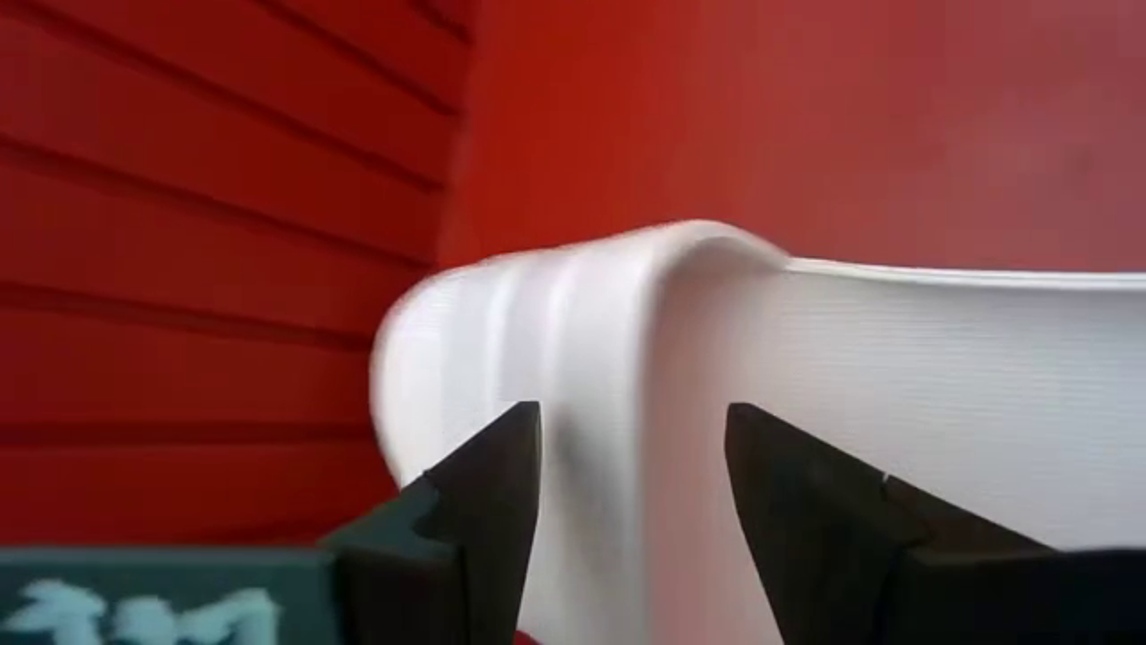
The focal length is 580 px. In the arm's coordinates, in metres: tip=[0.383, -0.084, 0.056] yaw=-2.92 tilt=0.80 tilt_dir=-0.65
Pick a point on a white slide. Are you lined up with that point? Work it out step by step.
White slide: at (964, 373)
Where the gripper would land if it went straight down: (642, 425)
Error right in the image ~ 0.054 m
Error up in the image ~ 0.012 m
Image right, in the arm's axes = (cos(yaw), sin(yaw)) = (cos(-2.92), sin(-2.92)) = (-0.976, -0.220)
Image up, in the arm's axes = (-sin(yaw), cos(yaw)) = (0.220, -0.976)
Move = error right * image right + error up * image up = 0.054 * (-0.976, -0.220) + 0.012 * (0.220, -0.976) = (-0.050, -0.024) m
Target = tip + move = (0.383, -0.084) + (-0.050, -0.024) = (0.333, -0.108) m
Length of the move = sqrt((-0.050)**2 + (-0.024)**2) = 0.055 m
Lined up (within 0.02 m)? 0.055 >= 0.02, so no
